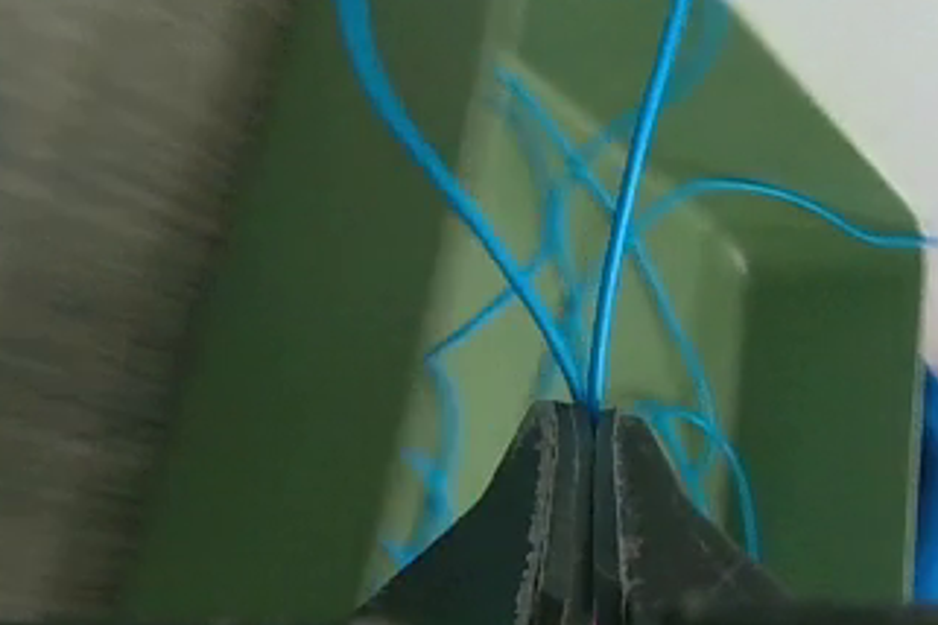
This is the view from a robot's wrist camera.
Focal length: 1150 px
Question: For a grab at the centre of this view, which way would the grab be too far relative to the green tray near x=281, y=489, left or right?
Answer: right

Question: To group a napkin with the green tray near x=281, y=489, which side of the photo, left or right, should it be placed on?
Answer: left

